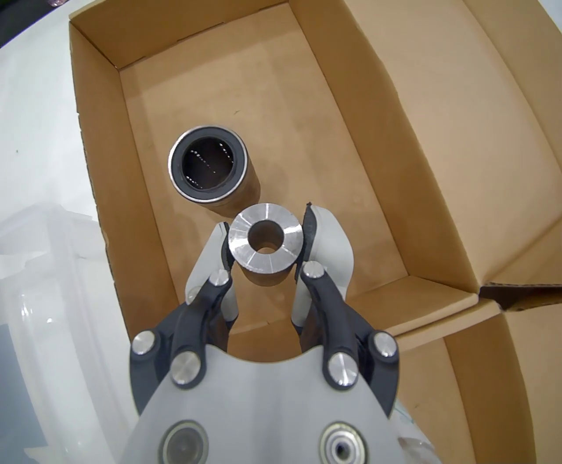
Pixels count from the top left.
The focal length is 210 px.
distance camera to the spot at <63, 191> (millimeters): 216
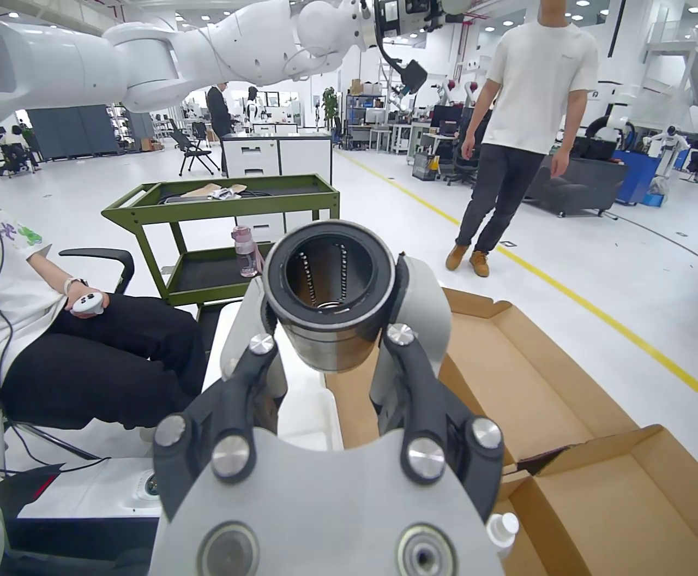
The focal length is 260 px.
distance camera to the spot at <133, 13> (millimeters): 4284
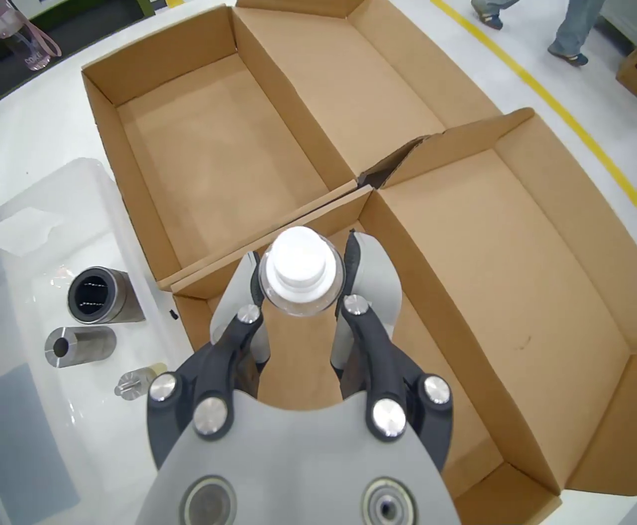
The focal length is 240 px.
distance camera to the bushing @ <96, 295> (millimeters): 225
